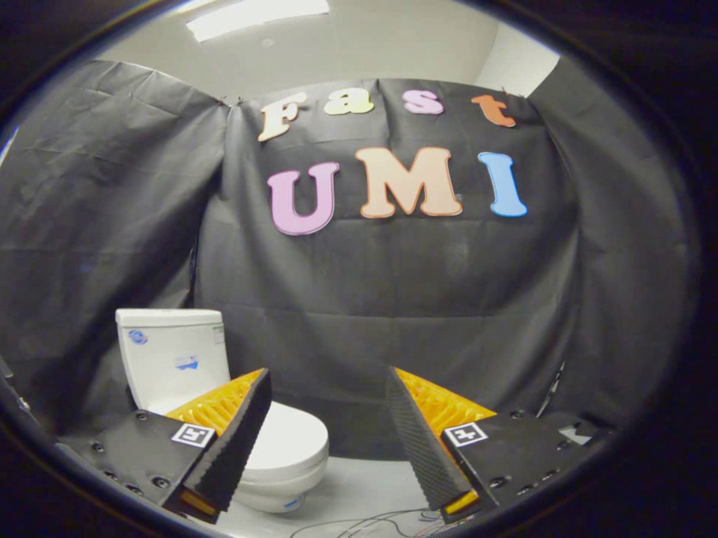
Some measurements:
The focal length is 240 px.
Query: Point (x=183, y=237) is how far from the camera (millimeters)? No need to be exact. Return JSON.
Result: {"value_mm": 812}
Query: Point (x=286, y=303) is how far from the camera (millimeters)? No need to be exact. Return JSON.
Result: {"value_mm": 842}
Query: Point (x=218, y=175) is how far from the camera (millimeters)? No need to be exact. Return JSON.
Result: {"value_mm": 938}
